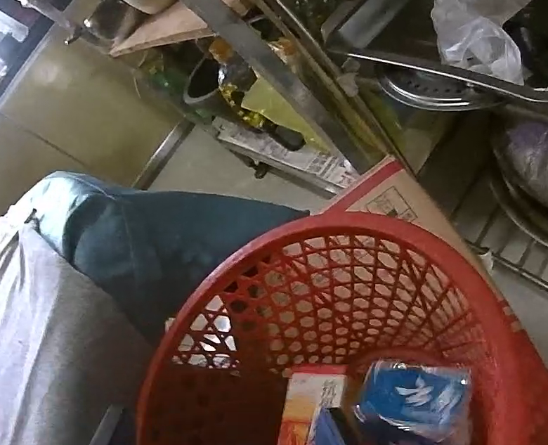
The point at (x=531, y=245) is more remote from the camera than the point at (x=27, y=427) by thirty-eight centimetres.
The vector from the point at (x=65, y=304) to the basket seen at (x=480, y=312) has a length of twenty-seven centimetres.
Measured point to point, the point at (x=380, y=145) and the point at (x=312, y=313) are thirty-five centimetres apart.
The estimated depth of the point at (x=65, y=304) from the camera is twenty-nine centimetres.
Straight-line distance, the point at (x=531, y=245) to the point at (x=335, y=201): forty-one centimetres.
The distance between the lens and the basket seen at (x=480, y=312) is seventeen centimetres.
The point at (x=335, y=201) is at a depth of forty-five centimetres.
